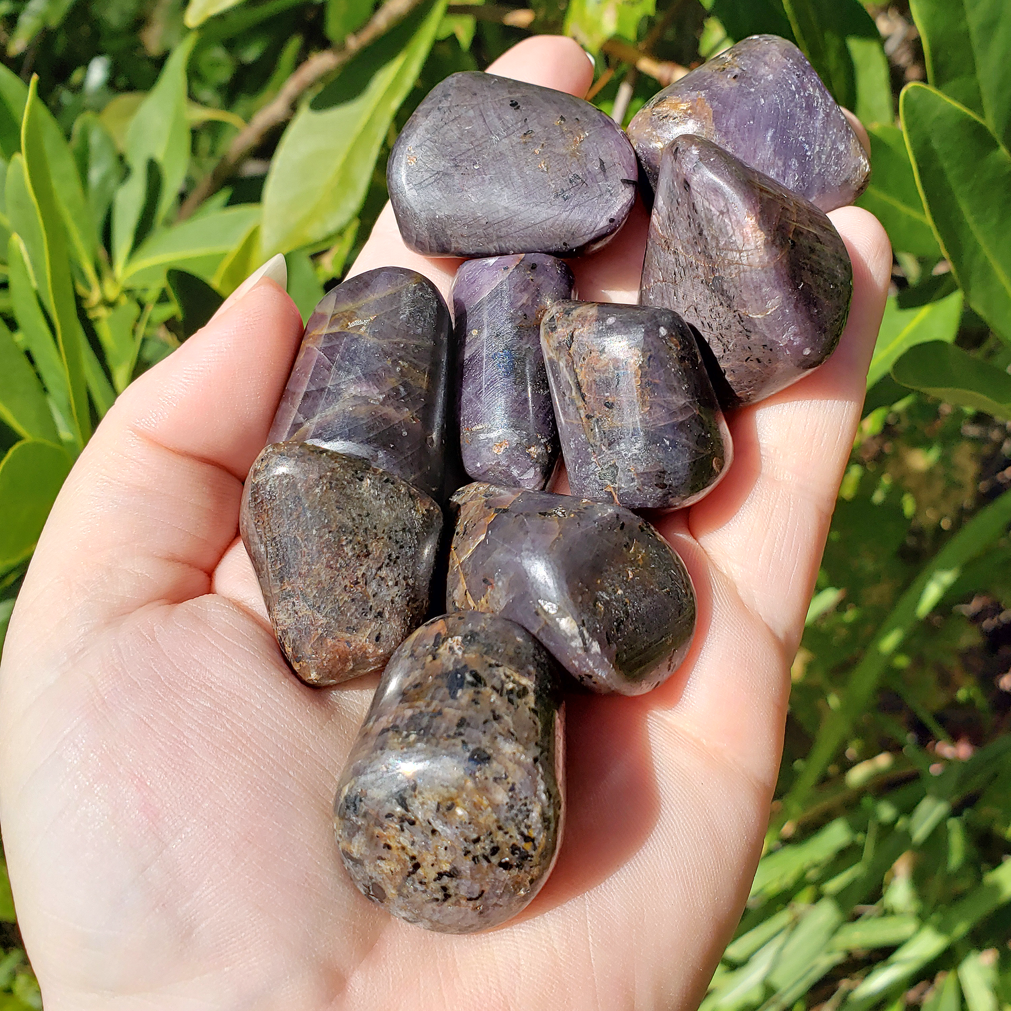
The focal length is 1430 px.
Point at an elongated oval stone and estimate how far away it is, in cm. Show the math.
Location: (456, 777)
Edge pixels: (428, 929), (486, 616)
Span in pixels = sqrt((486 - 428)^2 + (929 - 616)^2) = 318 px
Real span ≈ 4.6 cm
Distance = focal length * real span / span in pixels = 1430 * 4.6 / 318 = 20.7 cm
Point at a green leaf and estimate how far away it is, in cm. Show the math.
Location: (54, 269)
Edge pixels: (33, 78), (85, 442)
Span in pixels = sqrt((85 - 33)^2 + (442 - 78)^2) = 368 px
Real span ≈ 6.4 cm
Distance = focal length * real span / span in pixels = 1430 * 6.4 / 368 = 24.9 cm
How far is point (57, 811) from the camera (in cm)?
21.0
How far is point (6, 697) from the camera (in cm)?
22.1
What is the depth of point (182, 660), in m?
0.22
